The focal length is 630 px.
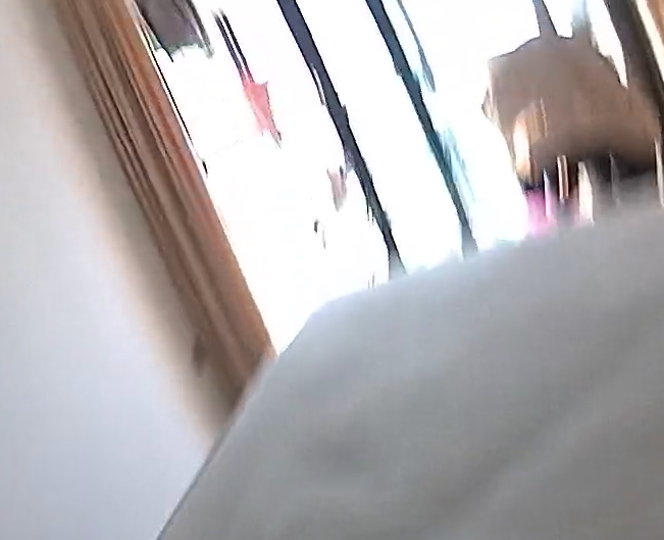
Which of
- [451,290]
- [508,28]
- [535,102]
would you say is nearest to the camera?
[451,290]

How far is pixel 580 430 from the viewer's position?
56.9cm

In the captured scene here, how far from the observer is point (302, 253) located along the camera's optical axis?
3.450 m

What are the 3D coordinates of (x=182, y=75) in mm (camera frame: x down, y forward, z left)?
(-1072, 3236, 785)

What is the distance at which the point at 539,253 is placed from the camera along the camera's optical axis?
1.211m

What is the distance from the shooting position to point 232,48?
318.5 cm

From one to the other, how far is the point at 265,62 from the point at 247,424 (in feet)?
8.782

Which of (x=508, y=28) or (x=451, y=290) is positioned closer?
(x=451, y=290)

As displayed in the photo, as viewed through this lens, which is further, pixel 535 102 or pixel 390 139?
pixel 390 139

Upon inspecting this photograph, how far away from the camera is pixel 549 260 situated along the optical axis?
44.67 inches

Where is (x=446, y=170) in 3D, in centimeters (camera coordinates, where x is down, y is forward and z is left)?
(-52.7, 324.1, -58.4)

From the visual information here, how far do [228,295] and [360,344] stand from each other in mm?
2103

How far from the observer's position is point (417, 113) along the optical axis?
3.190 meters

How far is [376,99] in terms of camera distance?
10.556 feet

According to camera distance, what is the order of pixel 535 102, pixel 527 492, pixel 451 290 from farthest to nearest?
pixel 535 102 > pixel 451 290 > pixel 527 492

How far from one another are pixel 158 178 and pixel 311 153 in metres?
0.827

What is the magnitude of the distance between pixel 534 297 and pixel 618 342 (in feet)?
0.848

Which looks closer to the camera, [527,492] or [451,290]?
[527,492]

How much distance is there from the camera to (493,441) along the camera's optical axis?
606mm

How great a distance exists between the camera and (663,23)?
8.358ft

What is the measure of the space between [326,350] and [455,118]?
2.386m

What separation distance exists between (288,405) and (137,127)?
2.357 metres

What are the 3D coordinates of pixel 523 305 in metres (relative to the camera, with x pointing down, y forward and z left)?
(0.048, 0.949, -0.295)
